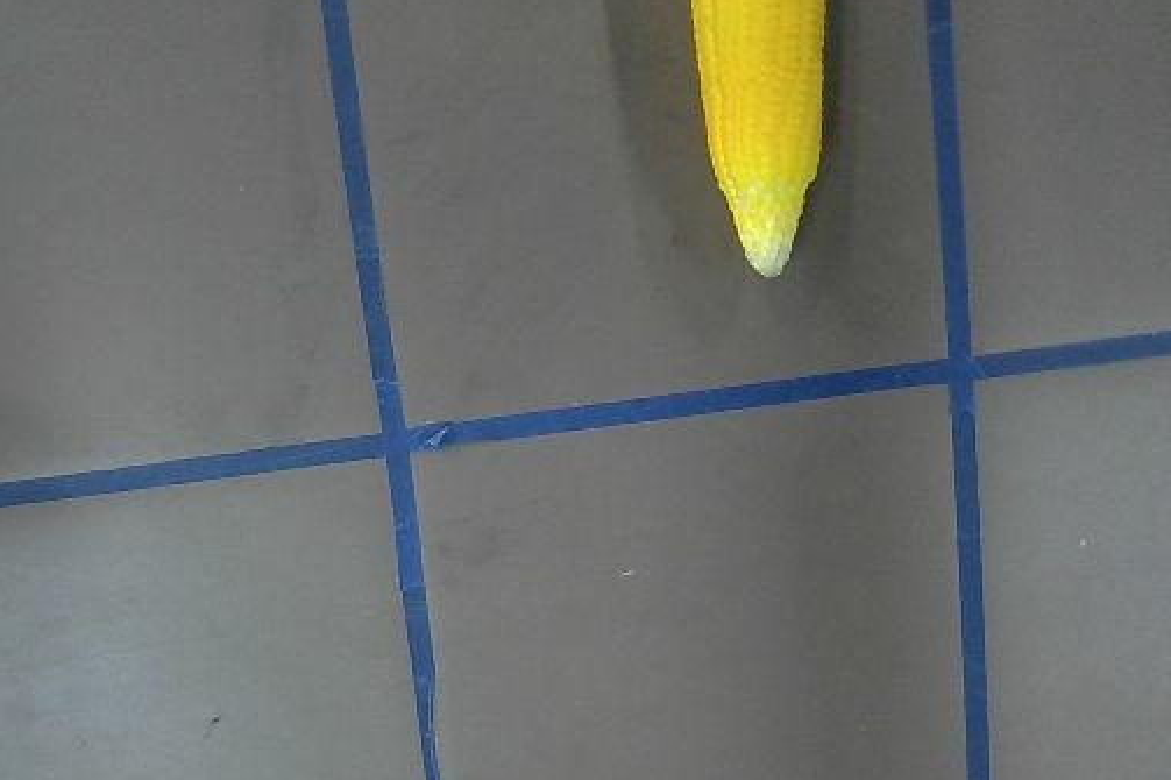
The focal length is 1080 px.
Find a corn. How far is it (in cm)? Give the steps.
Pixel: (764, 103)
Endpoints: (708, 131), (818, 131)
Span in pixels = 818 − 708 = 110 px
Actual span ≈ 3.9 cm
Distance from the camera = focal length × actual span ÷ span in pixels = 1080 × 3.9 ÷ 110 = 38.3 cm
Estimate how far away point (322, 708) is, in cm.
47.0
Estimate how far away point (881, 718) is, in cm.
47.4
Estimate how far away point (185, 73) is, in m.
0.423
